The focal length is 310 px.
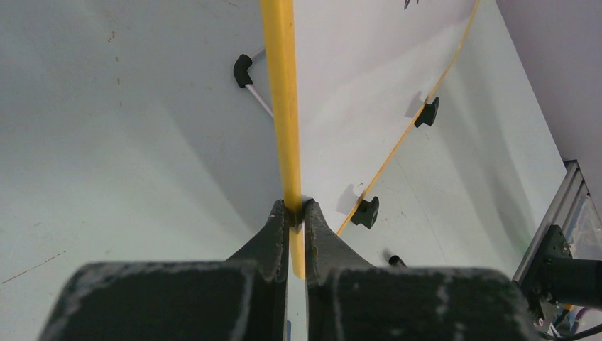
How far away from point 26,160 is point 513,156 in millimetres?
573

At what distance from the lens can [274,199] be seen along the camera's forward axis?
0.240m

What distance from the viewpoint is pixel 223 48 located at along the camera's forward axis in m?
0.238

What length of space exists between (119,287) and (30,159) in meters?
0.184

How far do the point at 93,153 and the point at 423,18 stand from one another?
0.212m

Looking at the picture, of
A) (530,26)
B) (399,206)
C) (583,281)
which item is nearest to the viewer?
(399,206)

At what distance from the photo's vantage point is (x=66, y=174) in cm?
17.1

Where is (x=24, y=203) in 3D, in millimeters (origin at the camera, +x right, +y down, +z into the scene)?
(-147, 17, 160)

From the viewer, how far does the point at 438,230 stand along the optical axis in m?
0.343

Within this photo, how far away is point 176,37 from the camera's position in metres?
0.219

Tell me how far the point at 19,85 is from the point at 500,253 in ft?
1.673

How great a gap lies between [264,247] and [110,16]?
0.201 m

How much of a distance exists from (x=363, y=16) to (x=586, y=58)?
0.646 m

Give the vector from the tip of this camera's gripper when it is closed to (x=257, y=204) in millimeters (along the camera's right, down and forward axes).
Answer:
(-33, 6, 83)

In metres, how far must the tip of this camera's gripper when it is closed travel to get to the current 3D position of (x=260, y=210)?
0.089

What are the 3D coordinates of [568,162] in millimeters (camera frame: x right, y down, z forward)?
(540, -17, 614)

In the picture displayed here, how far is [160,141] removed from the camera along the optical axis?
0.201m

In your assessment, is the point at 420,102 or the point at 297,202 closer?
the point at 297,202

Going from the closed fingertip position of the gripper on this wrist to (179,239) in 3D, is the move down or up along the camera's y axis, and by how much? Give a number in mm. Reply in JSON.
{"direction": "down", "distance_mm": 25}

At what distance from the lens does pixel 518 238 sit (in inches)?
17.37

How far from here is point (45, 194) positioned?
0.541ft

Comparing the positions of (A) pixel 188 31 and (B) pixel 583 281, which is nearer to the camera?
(A) pixel 188 31

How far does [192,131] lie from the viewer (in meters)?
0.214

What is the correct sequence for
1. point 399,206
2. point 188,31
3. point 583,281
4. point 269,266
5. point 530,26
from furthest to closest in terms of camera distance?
point 530,26 > point 583,281 > point 399,206 > point 188,31 > point 269,266

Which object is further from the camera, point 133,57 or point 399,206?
point 399,206

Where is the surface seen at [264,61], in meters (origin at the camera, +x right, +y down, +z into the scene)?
(-0.032, -0.091, 0.254)

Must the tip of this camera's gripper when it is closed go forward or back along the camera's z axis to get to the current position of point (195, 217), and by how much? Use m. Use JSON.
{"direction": "forward", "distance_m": 0.056}
